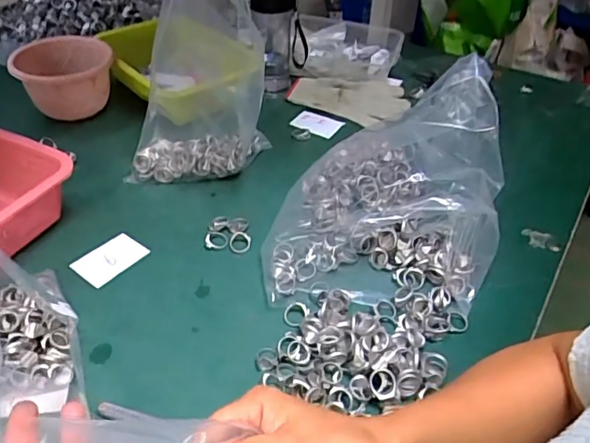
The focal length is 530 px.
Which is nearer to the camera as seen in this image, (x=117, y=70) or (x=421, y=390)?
(x=421, y=390)

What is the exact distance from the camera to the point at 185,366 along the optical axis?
1.650 ft

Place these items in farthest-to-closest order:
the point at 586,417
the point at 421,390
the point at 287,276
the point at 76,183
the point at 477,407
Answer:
1. the point at 76,183
2. the point at 287,276
3. the point at 421,390
4. the point at 477,407
5. the point at 586,417

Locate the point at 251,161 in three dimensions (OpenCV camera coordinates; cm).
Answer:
(-6.4, -8.8, 77.5)

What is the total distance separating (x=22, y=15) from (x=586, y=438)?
124.5 cm

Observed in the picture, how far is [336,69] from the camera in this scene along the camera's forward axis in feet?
3.110

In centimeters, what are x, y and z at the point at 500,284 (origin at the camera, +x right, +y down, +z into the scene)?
(23.0, 7.1, 59.5)

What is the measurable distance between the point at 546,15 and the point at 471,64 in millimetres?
1409

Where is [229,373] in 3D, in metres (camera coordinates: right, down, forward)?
(-0.062, 0.144, 0.499)

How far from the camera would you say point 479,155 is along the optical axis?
0.590m

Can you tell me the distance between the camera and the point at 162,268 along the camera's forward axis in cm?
60.4

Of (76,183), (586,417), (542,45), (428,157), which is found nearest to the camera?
(586,417)

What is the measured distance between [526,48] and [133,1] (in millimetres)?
1224

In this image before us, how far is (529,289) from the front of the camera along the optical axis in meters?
0.591

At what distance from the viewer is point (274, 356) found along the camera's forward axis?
50.9 centimetres

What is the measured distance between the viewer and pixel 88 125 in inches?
33.81

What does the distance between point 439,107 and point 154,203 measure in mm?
376

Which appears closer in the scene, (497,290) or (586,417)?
(586,417)

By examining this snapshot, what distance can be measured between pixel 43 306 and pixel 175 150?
0.311 metres

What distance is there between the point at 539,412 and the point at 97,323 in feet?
1.357

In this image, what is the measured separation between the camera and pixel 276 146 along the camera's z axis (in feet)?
2.656

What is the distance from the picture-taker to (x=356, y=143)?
0.713 m

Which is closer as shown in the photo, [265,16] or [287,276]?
[287,276]
